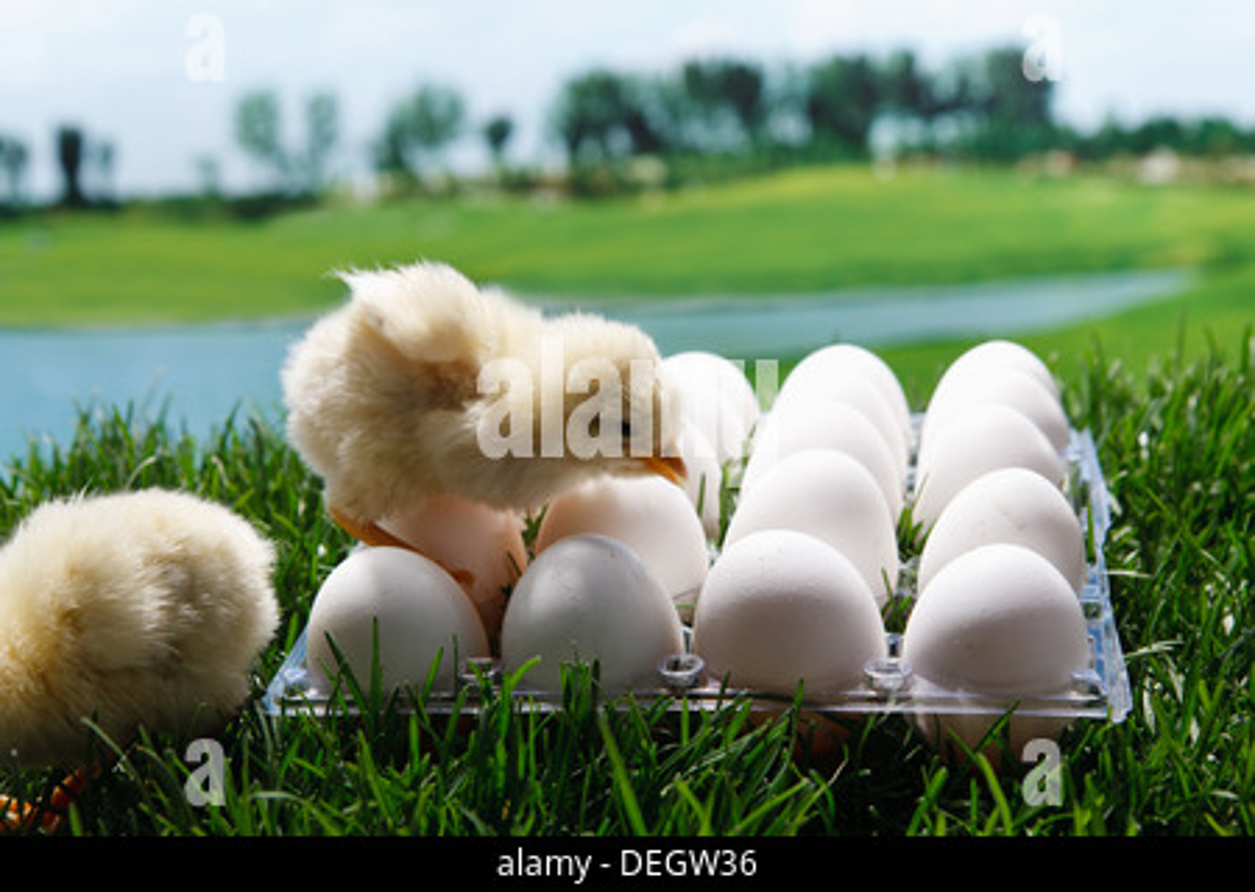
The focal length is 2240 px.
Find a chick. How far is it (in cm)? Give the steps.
Pixel: (469, 400)
Endpoints: (285, 394), (679, 408)
Size in the image = √((679 - 285)² + (408 - 394)²) = 394 px
True size ≈ 10.0 cm
Distance = focal length × true size / size in the image = 2240 × 10.0 / 394 = 56.9 cm
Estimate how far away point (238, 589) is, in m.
0.563
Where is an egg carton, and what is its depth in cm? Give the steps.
Pixel: (874, 684)
Endpoints: (271, 709), (1108, 625)
Size in the image = √((1108 - 271)² + (709 - 625)²) = 841 px
True size ≈ 20.5 cm
Distance = focal length × true size / size in the image = 2240 × 20.5 / 841 = 54.6 cm
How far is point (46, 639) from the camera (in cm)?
53.8
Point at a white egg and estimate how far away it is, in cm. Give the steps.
Pixel: (997, 639)
Endpoints: (966, 742), (1024, 550)
Size in the image = √((1024 - 966)² + (742 - 550)²) = 201 px
True size ≈ 4.8 cm
Distance = focal length × true size / size in the image = 2240 × 4.8 / 201 = 53.5 cm
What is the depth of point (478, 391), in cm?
57.0
